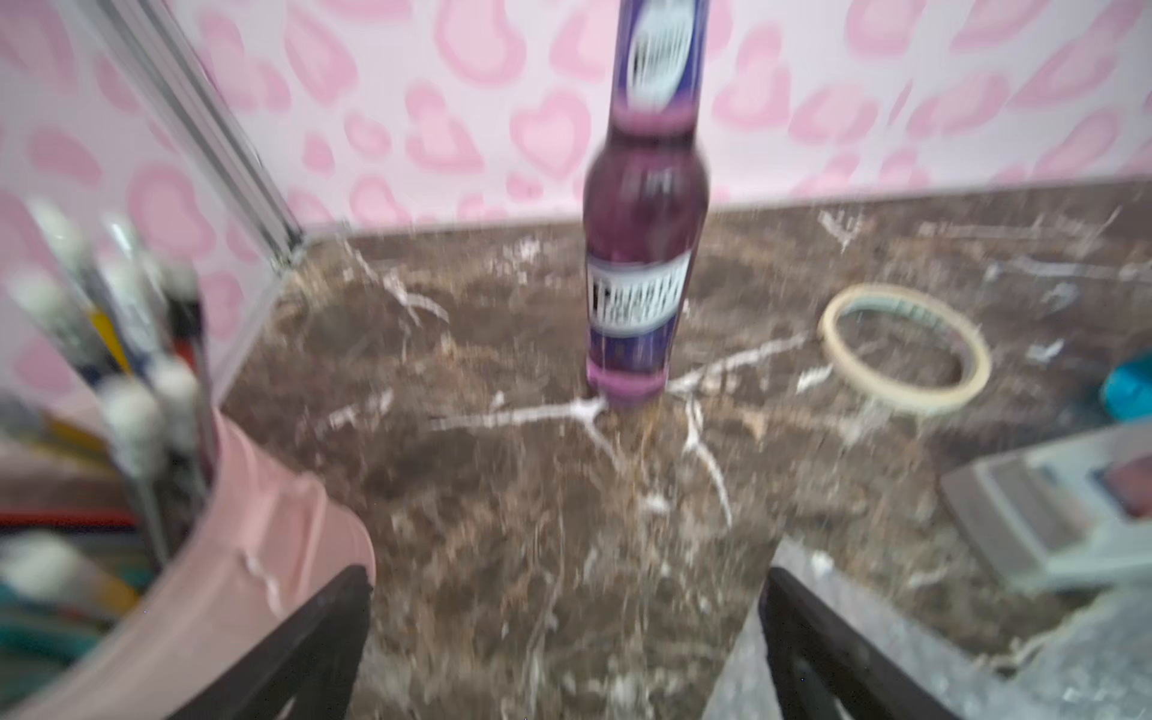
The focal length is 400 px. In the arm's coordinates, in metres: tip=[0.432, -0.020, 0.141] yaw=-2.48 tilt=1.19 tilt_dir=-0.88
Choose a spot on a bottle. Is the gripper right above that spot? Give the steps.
Bottle: at (645, 186)
Going straight down, the gripper lands at: (576, 658)
Error right in the image ≈ 0.033 m
Error up in the image ≈ 0.120 m
Image right, in the arm's axes = (cos(yaw), sin(yaw)) = (cos(-2.48), sin(-2.48)) = (-0.789, -0.614)
Image up, in the arm's axes = (-sin(yaw), cos(yaw)) = (0.614, -0.789)
Move = error right * image right + error up * image up = 0.033 * (-0.789, -0.614) + 0.120 * (0.614, -0.789) = (0.048, -0.115) m
Goal = tip + move = (0.432, -0.020) + (0.048, -0.115) = (0.480, -0.135) m
Distance to move = sqrt(0.048^2 + (-0.115)^2) = 0.125 m
Lined up (within 0.02 m)? 0.125 >= 0.02, so no
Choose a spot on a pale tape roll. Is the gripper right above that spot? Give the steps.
Pale tape roll: at (885, 298)
Going straight down, the gripper lands at: (576, 658)
Error right in the image ≈ 0.226 m
Error up in the image ≈ 0.196 m
Image right, in the arm's axes = (cos(yaw), sin(yaw)) = (cos(-2.48), sin(-2.48)) = (-0.789, -0.614)
Image up, in the arm's axes = (-sin(yaw), cos(yaw)) = (0.614, -0.789)
Move = error right * image right + error up * image up = 0.226 * (-0.789, -0.614) + 0.196 * (0.614, -0.789) = (-0.058, -0.293) m
Goal = tip + move = (0.432, -0.020) + (-0.058, -0.293) = (0.374, -0.313) m
Distance to move = sqrt((-0.058)^2 + (-0.293)^2) = 0.299 m
Lined up (within 0.02 m)? 0.299 >= 0.02, so no
